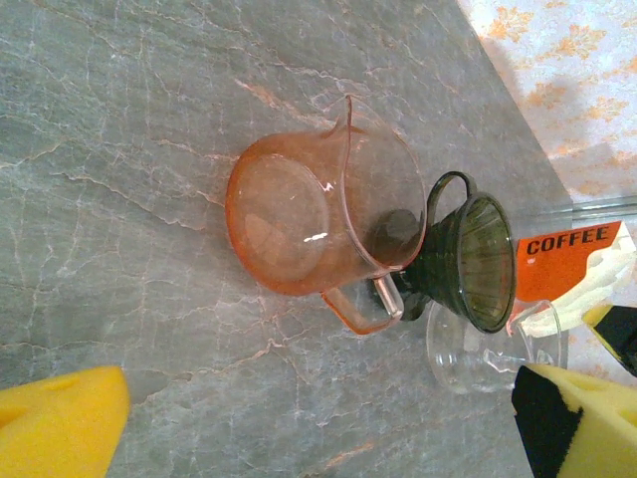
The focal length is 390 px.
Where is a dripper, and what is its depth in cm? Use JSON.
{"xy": [478, 261], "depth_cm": 33.2}
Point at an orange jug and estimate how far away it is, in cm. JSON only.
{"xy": [310, 209], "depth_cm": 23.7}
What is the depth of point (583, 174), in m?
0.734
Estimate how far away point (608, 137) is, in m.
0.639
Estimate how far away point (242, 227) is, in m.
0.231
